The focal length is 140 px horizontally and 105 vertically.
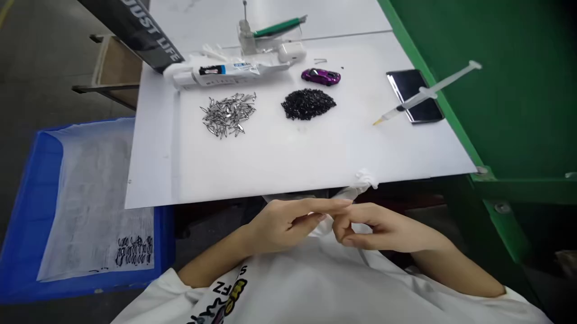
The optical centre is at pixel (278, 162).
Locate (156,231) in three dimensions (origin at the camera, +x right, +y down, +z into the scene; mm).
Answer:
(-292, 220, 340)

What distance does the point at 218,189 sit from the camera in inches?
8.96

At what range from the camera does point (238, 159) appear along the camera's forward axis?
0.239 metres

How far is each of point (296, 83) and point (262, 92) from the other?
0.239ft

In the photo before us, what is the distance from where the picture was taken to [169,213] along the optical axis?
39.1 cm

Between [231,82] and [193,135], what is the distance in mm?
156

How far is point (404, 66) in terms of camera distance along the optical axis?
12.02 inches

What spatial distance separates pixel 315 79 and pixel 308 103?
0.077m

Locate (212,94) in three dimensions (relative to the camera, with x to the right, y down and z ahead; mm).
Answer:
(-129, -178, 278)

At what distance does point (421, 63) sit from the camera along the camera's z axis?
30.9 centimetres

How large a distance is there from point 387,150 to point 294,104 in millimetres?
190

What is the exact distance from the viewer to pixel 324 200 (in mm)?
142

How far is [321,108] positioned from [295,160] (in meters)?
0.134

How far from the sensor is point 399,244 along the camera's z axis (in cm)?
14.8

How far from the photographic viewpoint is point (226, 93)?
27.8 cm

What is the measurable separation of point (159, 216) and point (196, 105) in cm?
35.9

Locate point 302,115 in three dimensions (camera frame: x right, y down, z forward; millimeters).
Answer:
(43, -112, 254)

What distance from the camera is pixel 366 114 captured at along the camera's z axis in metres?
0.257
